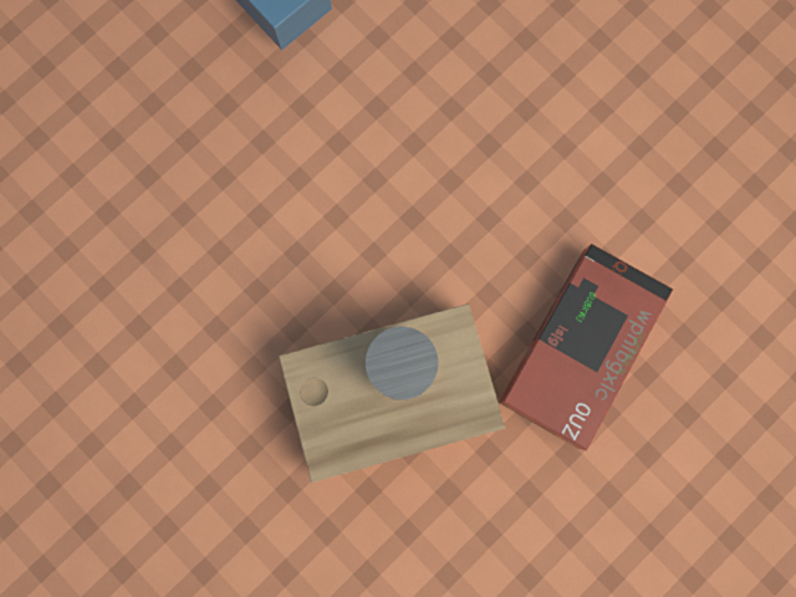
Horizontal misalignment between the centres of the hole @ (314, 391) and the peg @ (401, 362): 47mm
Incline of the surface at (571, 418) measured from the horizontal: 0 degrees
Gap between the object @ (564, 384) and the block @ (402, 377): 5mm
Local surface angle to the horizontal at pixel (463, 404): 0 degrees
